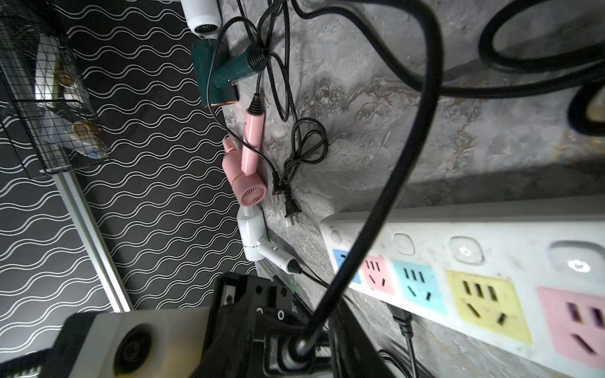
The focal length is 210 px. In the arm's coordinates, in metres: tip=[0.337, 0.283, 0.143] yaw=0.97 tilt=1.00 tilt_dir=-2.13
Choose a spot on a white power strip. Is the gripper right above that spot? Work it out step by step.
White power strip: at (496, 269)
Going straight down, the gripper lands at: (423, 222)
Error right in the image: about 0.042 m
Error up in the image: about -0.003 m
Image right, in the arm's axes = (cos(yaw), sin(yaw)) = (cos(0.97), sin(0.97)) = (0.565, 0.825)
Image up, in the arm's axes = (-sin(yaw), cos(yaw)) = (-0.825, 0.565)
Move = error right * image right + error up * image up = 0.042 * (0.565, 0.825) + (-0.003) * (-0.825, 0.565) = (0.026, 0.033) m
New position = tip + move = (0.337, 0.283) + (0.026, 0.033) = (0.363, 0.316) m
Length of the move = sqrt(0.026^2 + 0.033^2) = 0.042 m
Lined up (within 0.02 m)? 0.042 >= 0.02, so no
